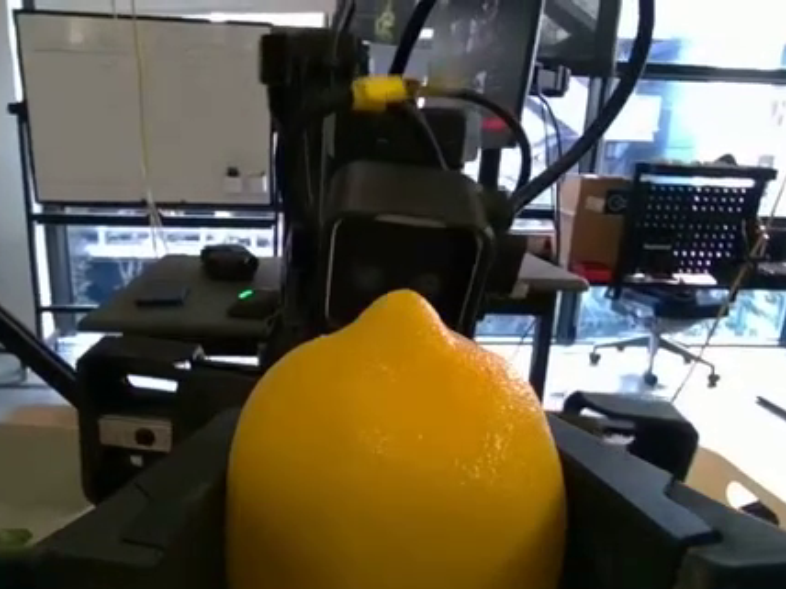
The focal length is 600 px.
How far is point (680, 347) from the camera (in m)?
3.53
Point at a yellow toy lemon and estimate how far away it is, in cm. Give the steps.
Pixel: (395, 492)
Edges: (228, 476), (561, 476)
Size in pixels = 561 - 228 = 333 px
Real size ≈ 4.5 cm
Depth = focal length * real size / size in pixels = 600 * 4.5 / 333 = 8.1 cm
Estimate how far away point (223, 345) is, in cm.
90.7
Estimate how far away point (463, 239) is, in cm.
17.0
